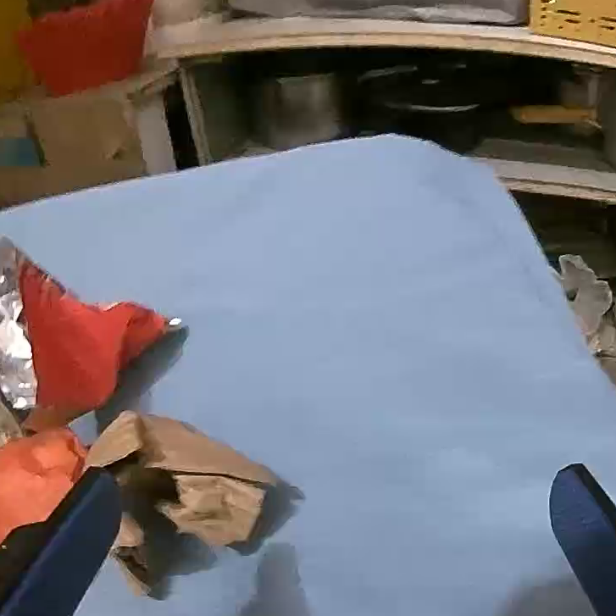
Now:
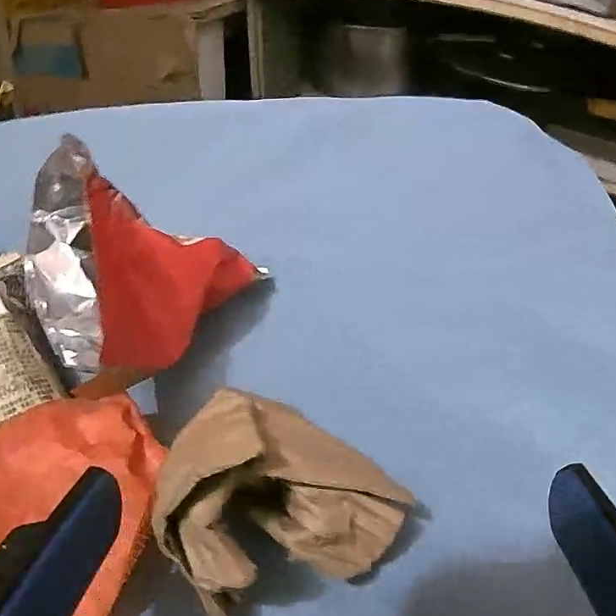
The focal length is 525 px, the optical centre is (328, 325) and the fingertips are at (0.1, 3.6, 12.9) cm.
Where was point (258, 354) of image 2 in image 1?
[175, 390]
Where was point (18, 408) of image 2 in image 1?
out of view
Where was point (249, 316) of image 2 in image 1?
[165, 360]
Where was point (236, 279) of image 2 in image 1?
[151, 332]
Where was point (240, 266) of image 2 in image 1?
[153, 321]
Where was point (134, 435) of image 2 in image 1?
[77, 459]
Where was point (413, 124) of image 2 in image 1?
[316, 173]
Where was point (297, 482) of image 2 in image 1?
[174, 471]
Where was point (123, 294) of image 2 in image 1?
[55, 353]
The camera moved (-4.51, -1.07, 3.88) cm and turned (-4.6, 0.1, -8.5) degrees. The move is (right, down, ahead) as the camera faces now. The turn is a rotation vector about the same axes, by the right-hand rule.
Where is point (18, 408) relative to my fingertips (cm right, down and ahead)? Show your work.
Same point in image 1: out of view, so can't triangulate
Estimated depth ≈ 13.6 cm
Right of the camera ≈ -9.3 cm
Down from the camera ≈ 2.5 cm
From the fingertips = (right, down, depth) - fingertips = (-9.3, 2.5, 13.6) - (0.1, 3.6, 12.9) = (-9.4, -1.1, 0.7) cm
Would closing now pinch that exact spot? no
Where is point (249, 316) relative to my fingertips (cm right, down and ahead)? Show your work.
Same point in image 1: (165, 360)
Lens distortion: small
Corrected for the turn = (165, 360) rotated by (4.6, -0.1, 8.5) degrees = (164, 293)
Parallax in x = 164 - 249 = -85 px
Pixels from centre = 164 - 328 = -164 px
Depth = (focal length × move right - pixels from centre × move ahead) / parallax = (525 × (-4.51) - (-164) × 3.88) / (-85) = (-2367.75 - (-636.32)) / (-85) = -1731.43 / (-85) = 20.4 cm
Right of the camera = (x - centre x) × depth / focal length = (249 - 328) × 20.4 / 525 = -3.1 cm
Down from the camera = (y - centre y) × depth / focal length = (316 - 325) × 20.4 / 525 = -0.3 cm
From the fingertips = (right, down, depth) - fingertips = (-3.1, -0.3, 20.4) - (0.1, 3.6, 12.9) = (-3.2, -3.9, 7.5) cm
Would closing now pinch that exact spot? no
